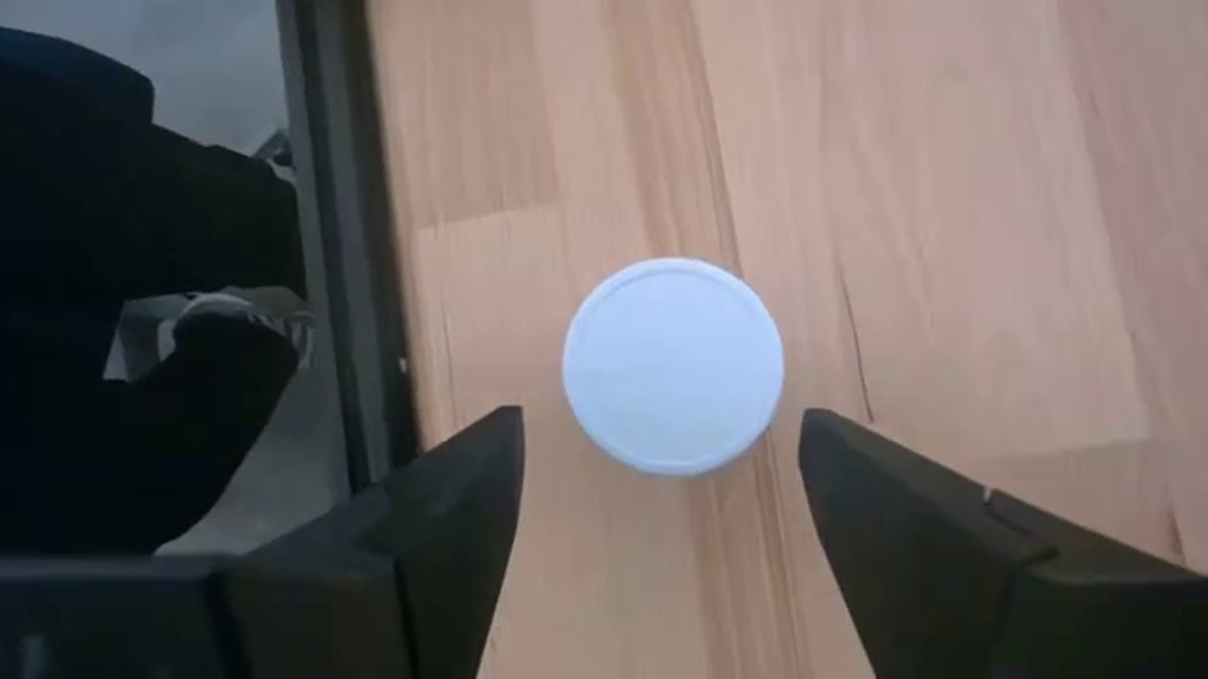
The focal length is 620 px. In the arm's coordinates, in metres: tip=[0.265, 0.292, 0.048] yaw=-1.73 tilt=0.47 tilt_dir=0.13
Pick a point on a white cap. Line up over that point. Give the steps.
White cap: pixel (672, 355)
Spot straight below the gripper: (662, 448)
Offset right in the picture ~ 0.001 m
Offset up in the picture ~ 0.016 m
Picture right, in the arm's axes = (cos(yaw), sin(yaw)) = (cos(-1.73), sin(-1.73)) = (-0.159, -0.987)
Picture up, in the arm's axes = (-sin(yaw), cos(yaw)) = (0.987, -0.159)
Move = offset right * picture right + offset up * picture up = 0.001 * (-0.159, -0.987) + 0.016 * (0.987, -0.159) = (0.016, -0.004) m
Target = tip + move = (0.265, 0.292) + (0.016, -0.004) = (0.281, 0.288) m
Distance to move = sqrt(0.016**2 + (-0.004)**2) = 0.016 m
Already lined up (within 0.02 m)? 0.016 < 0.02, so yes
